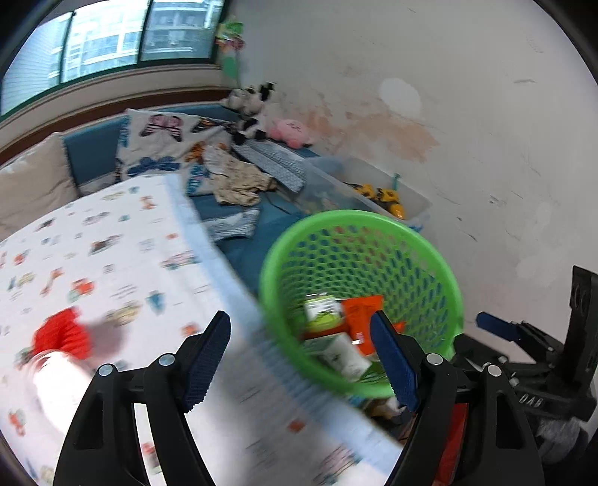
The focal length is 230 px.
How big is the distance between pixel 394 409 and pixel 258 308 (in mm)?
400

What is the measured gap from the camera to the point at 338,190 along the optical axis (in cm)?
72.0

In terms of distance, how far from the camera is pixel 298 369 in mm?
199

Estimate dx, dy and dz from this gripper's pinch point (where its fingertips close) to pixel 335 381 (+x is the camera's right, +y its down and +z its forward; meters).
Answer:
(0.035, 0.082, 0.056)

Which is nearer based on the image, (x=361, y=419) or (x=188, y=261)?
(x=361, y=419)

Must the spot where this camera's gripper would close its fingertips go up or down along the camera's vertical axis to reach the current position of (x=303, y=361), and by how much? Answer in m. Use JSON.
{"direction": "down", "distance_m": 0.065}

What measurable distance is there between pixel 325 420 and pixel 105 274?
0.990ft

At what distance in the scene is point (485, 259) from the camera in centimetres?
65.3

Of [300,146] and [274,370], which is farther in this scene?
[300,146]

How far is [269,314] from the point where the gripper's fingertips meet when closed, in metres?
0.10

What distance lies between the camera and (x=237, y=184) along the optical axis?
942 millimetres

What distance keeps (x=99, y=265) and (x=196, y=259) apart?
0.14 meters

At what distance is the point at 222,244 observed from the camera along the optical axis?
725mm

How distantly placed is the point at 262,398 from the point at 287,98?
4.335 ft

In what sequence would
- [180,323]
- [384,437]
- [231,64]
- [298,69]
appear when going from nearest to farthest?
[384,437], [180,323], [298,69], [231,64]

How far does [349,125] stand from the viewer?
0.89 metres

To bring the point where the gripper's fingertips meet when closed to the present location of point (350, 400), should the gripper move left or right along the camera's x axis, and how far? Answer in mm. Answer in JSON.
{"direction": "right", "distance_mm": 50}

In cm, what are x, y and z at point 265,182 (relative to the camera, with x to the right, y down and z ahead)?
(-14.4, -32.1, 98.8)

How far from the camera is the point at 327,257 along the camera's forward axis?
0.39m

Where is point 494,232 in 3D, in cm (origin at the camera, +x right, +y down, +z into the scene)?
(70.2, -7.9, 59.8)

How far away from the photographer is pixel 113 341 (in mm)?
166

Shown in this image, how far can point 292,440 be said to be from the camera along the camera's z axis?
0.15 meters

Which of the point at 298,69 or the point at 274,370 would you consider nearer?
the point at 274,370

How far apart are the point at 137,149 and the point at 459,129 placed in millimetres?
1285

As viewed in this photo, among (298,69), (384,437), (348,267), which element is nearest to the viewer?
(384,437)

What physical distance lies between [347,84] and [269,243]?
30.65 inches

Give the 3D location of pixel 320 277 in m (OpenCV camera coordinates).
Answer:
(0.040, 0.042, 0.421)
